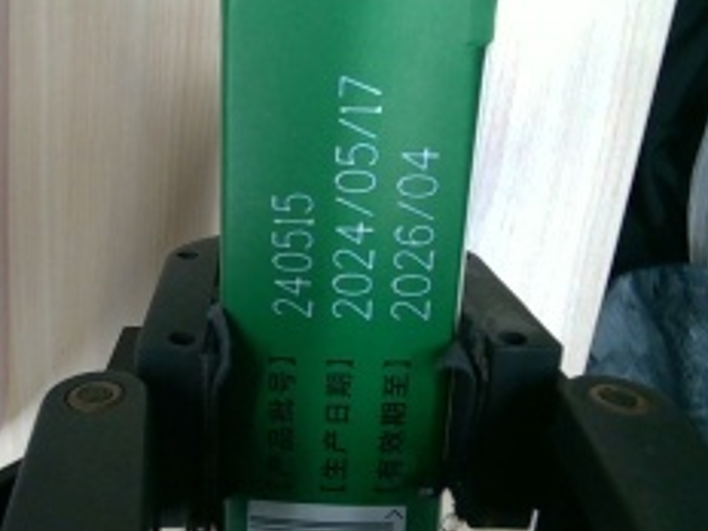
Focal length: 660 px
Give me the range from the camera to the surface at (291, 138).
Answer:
It's about 7.7 cm away.
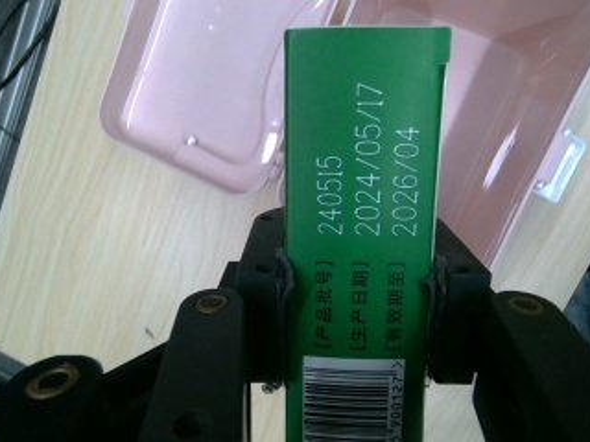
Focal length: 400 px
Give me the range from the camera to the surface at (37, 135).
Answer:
It's about 45.5 cm away.
